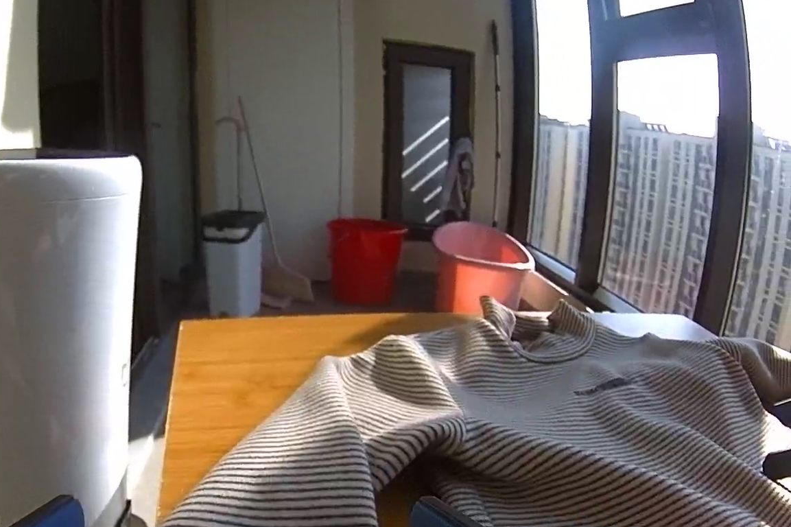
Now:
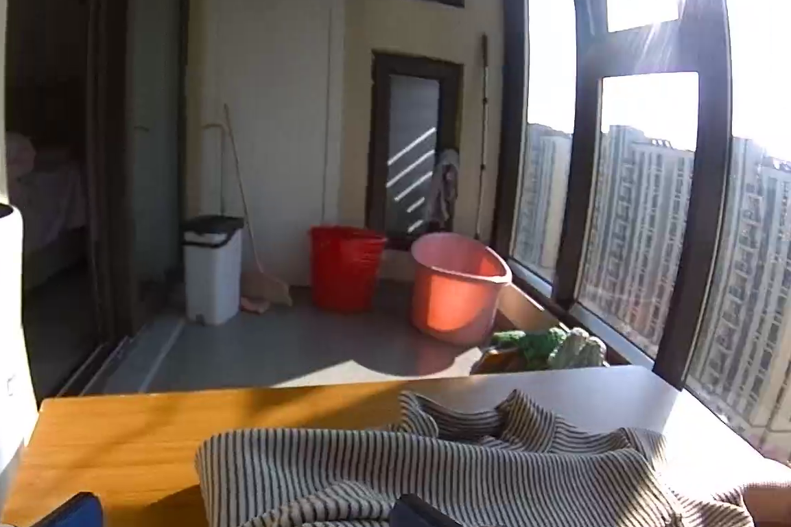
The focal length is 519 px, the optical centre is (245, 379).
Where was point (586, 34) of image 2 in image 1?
[599, 19]
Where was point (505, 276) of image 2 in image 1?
[527, 263]
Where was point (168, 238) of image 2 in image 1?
[182, 236]
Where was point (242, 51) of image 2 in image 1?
[252, 44]
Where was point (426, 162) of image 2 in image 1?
[441, 152]
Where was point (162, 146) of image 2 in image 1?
[175, 142]
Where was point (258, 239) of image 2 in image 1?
[277, 233]
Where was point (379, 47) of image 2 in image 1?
[389, 36]
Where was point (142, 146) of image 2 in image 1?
[155, 142]
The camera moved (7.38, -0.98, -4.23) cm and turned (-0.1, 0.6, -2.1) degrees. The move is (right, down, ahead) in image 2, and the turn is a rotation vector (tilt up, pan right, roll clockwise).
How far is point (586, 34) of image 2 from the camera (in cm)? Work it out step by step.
Same point in image 1: (599, 19)
Lens distortion: too large to triangulate
Estimated depth ≈ 116.4 cm
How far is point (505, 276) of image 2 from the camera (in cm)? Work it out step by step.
Same point in image 1: (527, 263)
Lens distortion: too large to triangulate
Estimated depth ≈ 172.8 cm
